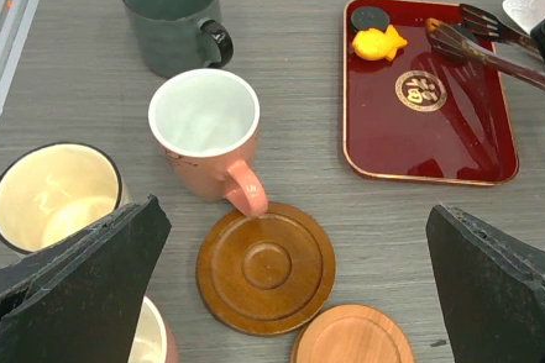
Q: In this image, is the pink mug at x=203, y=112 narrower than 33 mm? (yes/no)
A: no
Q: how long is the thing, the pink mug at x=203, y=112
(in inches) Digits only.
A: 4.3
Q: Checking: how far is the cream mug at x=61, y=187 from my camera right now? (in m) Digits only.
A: 0.373
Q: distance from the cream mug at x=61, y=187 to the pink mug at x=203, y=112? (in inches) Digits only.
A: 4.9
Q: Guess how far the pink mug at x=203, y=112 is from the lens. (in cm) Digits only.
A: 40.5
